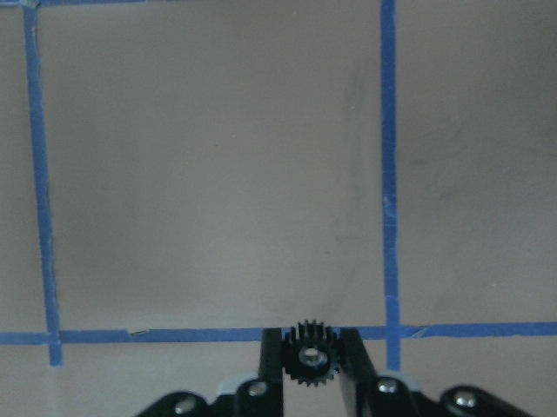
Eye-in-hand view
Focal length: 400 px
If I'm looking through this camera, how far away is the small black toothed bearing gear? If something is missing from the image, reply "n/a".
about 140 millimeters
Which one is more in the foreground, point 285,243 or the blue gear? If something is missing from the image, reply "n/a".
n/a
